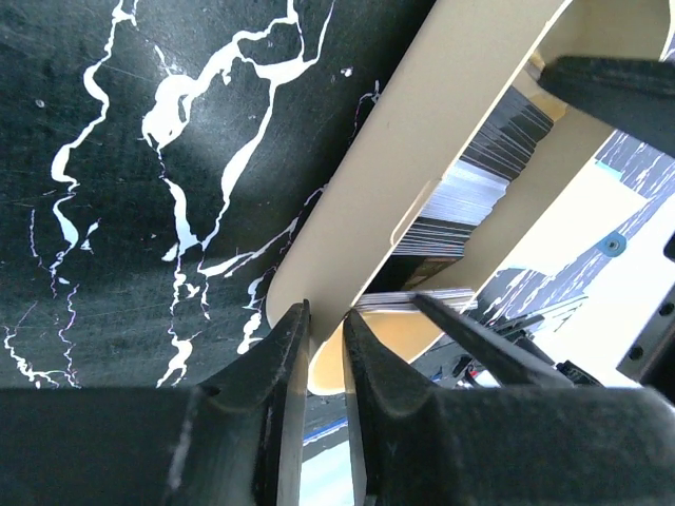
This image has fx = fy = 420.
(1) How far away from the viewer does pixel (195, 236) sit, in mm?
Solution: 140 mm.
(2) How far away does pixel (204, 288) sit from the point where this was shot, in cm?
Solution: 15.9 cm.
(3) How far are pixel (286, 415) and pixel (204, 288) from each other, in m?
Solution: 0.096 m.
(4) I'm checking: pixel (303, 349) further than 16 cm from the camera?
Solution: No.
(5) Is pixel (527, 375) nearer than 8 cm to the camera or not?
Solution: No.
